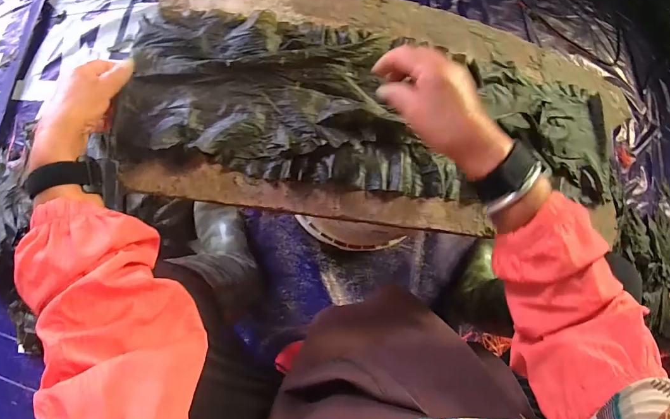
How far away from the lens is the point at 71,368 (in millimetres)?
207

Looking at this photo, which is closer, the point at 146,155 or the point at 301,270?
the point at 146,155

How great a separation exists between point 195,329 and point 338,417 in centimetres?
14.4

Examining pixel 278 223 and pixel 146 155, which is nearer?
pixel 146 155

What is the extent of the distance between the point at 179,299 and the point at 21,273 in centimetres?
13.2

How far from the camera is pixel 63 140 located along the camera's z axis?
26.1 centimetres

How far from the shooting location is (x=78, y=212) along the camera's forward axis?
0.25 m

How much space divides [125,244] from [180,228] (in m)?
0.48

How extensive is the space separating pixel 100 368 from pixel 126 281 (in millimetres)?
67

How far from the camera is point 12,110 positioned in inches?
27.75

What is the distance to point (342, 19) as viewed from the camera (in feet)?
1.44

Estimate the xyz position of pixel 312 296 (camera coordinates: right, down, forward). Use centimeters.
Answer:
(-4.1, 16.9, 74.9)

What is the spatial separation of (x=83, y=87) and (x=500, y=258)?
0.41 meters

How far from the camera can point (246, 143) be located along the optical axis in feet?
1.27

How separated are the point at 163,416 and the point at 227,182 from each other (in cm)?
23.7

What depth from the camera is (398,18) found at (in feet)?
1.50

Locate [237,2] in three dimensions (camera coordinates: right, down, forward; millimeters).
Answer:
(-109, -255, 418)

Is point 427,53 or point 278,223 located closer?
point 427,53

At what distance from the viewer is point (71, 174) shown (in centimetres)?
27.1

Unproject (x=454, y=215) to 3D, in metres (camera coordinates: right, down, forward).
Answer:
(0.139, 0.007, 0.437)

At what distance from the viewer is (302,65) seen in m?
0.41
